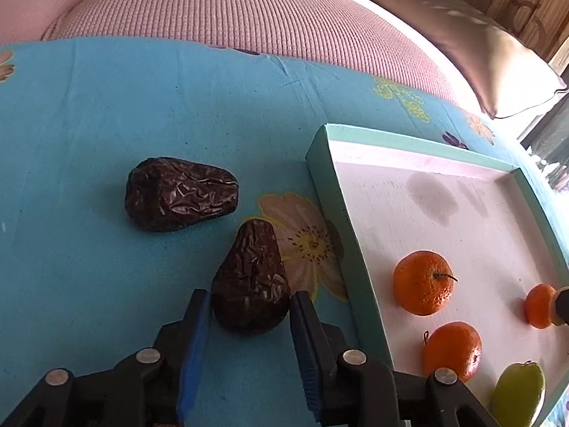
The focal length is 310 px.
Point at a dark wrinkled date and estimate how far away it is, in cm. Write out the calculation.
Pixel: (250, 282)
Opposite edges: (211, 287), (284, 269)
Apparent span = √((284 − 211)² + (287 − 269)²) = 75 px
Physical span ≈ 3.1 cm
Depth = focal length × physical span / apparent span = 310 × 3.1 / 75 = 12.8 cm
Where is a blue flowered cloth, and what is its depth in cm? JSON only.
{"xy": [41, 215], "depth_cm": 13.3}
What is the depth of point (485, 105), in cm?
44.6
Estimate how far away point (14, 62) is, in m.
0.188
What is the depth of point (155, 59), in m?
0.221
